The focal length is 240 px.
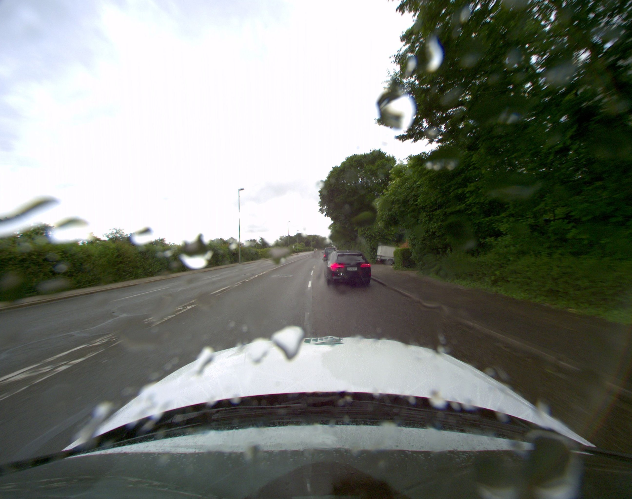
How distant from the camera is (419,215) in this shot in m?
10.6

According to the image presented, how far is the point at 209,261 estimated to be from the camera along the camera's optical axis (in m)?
26.5

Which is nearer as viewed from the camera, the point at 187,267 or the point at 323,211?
the point at 187,267

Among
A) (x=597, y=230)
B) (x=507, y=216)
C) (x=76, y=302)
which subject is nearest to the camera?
(x=597, y=230)

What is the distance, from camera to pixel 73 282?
11.6m

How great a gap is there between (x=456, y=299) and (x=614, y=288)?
9.01ft

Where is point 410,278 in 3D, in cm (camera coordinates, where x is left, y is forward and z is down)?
(-407, 1072, 135)

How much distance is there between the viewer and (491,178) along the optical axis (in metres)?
6.56

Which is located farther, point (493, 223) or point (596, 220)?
point (493, 223)

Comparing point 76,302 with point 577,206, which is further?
point 76,302

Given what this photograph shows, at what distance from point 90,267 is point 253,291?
10.6m

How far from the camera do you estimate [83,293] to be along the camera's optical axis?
10472 millimetres

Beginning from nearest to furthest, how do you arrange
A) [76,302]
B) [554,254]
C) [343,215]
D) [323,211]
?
[554,254] → [76,302] → [343,215] → [323,211]

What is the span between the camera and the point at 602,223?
5.92m

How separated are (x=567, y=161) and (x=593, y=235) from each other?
187 cm

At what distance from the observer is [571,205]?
5129 millimetres

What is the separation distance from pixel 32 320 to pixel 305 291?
7.41 m

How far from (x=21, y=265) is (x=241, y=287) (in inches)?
375

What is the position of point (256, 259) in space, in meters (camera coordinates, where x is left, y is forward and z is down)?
(11.82, 43.70, 2.13)

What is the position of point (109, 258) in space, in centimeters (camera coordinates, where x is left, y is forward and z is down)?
(1261, 1410, 59)

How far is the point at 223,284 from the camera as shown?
11170mm

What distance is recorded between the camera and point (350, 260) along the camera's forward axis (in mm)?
9281

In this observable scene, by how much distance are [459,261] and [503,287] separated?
196 centimetres
